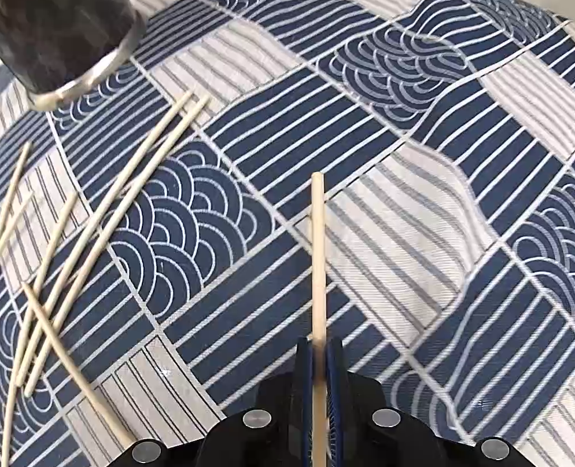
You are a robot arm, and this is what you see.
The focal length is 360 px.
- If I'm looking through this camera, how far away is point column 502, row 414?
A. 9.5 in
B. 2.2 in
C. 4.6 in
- C
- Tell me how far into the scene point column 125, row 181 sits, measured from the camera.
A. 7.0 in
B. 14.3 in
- A
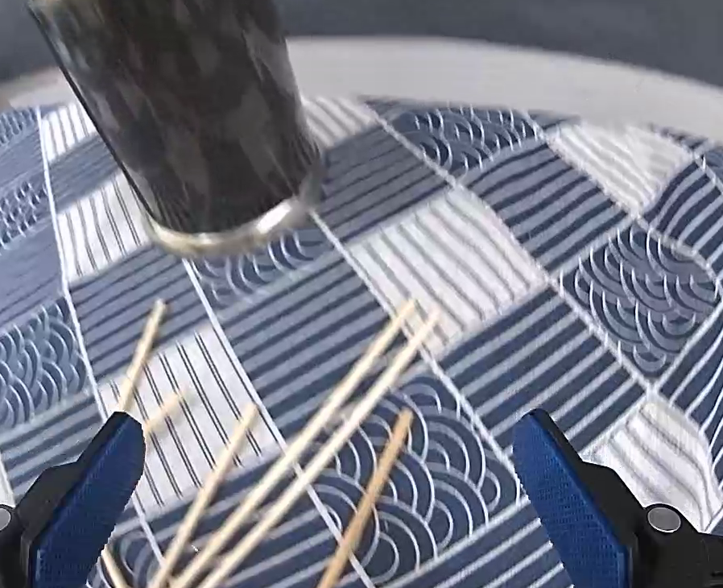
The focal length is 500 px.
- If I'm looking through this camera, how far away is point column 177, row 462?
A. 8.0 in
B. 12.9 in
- A
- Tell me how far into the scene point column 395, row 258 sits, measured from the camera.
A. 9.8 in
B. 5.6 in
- A
